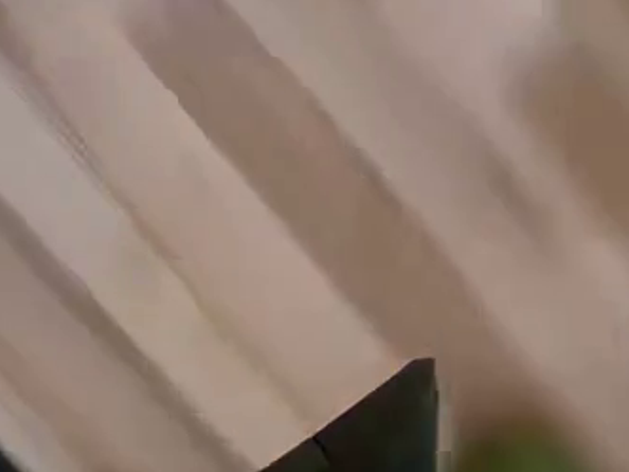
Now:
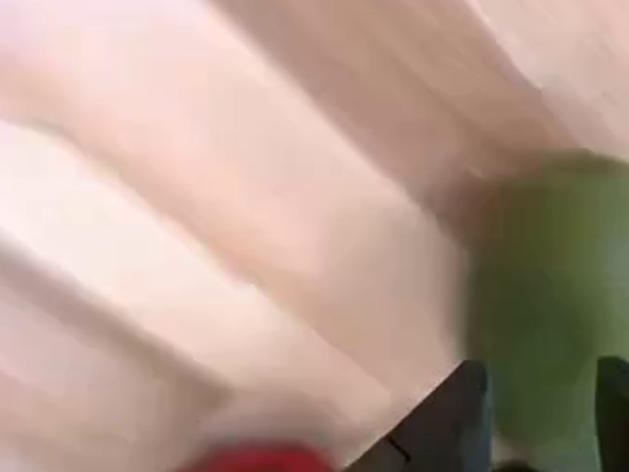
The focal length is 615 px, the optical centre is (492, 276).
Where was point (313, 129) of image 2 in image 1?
hidden
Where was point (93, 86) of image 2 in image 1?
[286, 356]
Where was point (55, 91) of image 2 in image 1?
[266, 357]
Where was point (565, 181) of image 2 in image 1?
[554, 443]
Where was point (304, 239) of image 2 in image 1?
hidden
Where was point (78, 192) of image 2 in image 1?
[263, 412]
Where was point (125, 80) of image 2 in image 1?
[303, 355]
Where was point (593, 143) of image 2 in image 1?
[576, 420]
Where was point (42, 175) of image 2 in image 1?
[247, 400]
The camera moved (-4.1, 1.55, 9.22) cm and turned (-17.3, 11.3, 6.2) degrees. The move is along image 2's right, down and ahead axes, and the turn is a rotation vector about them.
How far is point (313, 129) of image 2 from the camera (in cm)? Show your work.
Match in image 1: hidden, so can't triangulate
Depth by eye ≈ 15.4 cm
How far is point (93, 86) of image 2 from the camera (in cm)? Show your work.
Match in image 1: (286, 356)
Lens distortion: small
Corrected for the turn = (286, 356) rotated by (17.3, -11.3, -6.2) degrees = (139, 198)
Parallax in y = 198 - 86 = 112 px
Pixels from centre = 198 - 276 = -78 px
Depth = (focal length · move down - pixels from centre · move ahead) / parallax = (615 · 1.55 - (-78) · 9.22) / 112 = (953.25 - (-719.16)) / 112 = 1672.41 / 112 = 14.9 cm
